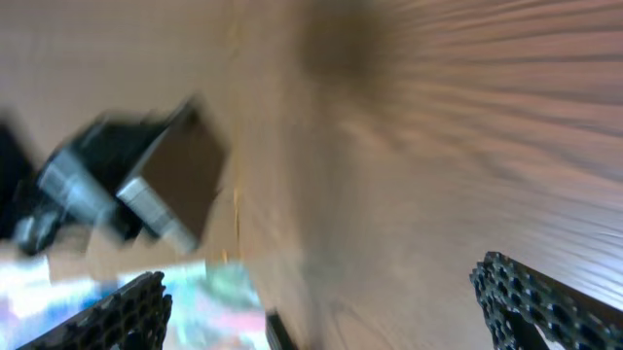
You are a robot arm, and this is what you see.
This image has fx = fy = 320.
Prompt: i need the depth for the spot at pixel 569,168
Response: 14.5 cm

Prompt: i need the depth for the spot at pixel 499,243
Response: 17.9 cm

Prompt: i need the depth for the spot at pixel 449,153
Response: 20.8 cm

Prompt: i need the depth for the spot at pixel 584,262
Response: 14.2 cm

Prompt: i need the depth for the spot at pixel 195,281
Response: 96.3 cm

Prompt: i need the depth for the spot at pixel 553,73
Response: 14.7 cm

